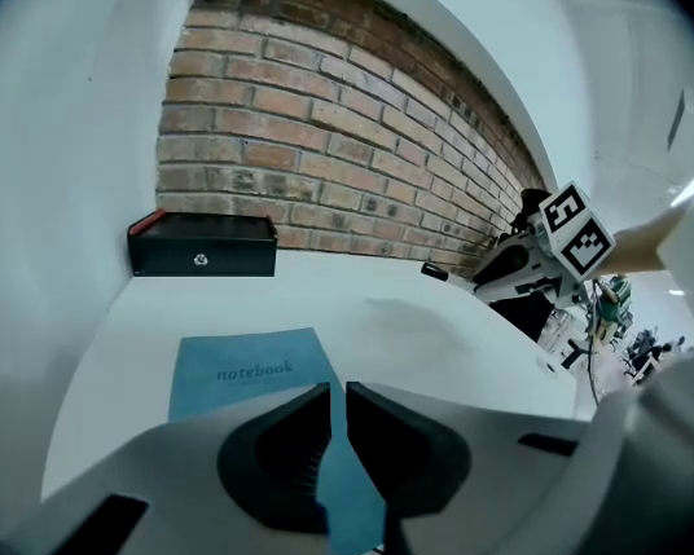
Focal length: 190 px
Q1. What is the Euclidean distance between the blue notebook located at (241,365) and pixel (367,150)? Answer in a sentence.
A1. The blue notebook located at (241,365) and pixel (367,150) sit about 51.1 centimetres from each other.

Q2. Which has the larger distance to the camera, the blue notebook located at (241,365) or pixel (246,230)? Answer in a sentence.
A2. Of the pair the blue notebook located at (241,365) and pixel (246,230), the one farther out is pixel (246,230).

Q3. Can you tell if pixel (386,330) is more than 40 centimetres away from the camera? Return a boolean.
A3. false

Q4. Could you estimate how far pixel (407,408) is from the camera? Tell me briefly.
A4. The z-distance from the camera to pixel (407,408) is 6.9 centimetres.

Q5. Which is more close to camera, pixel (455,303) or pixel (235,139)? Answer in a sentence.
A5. Measured from the camera, the closer of pixel (455,303) and pixel (235,139) is pixel (235,139).

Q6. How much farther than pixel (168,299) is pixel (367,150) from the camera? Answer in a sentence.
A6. Pixel (367,150) sits deeper in the scene than pixel (168,299), by 23.5 centimetres.

